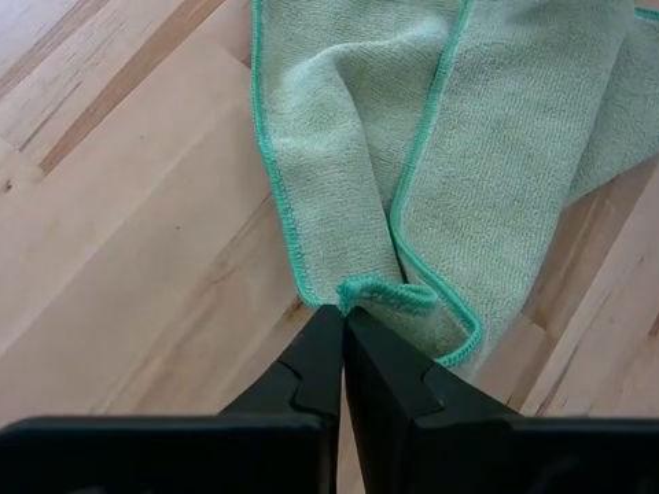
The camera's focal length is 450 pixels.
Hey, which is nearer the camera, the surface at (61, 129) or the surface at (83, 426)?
the surface at (83, 426)
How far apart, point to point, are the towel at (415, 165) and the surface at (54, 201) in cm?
17.2 cm
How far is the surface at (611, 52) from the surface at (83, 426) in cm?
27.7 cm
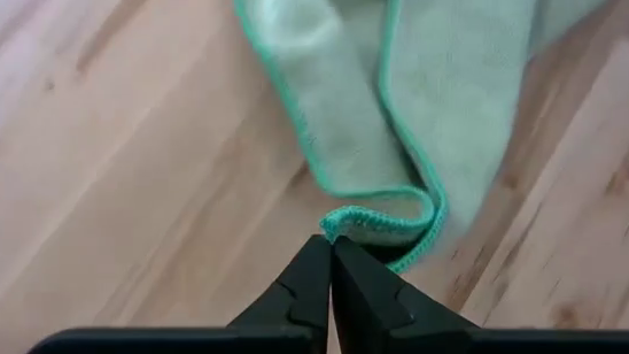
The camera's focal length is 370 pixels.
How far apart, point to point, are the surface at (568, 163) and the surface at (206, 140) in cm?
23.2 cm
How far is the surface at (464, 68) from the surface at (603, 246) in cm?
15.0 cm
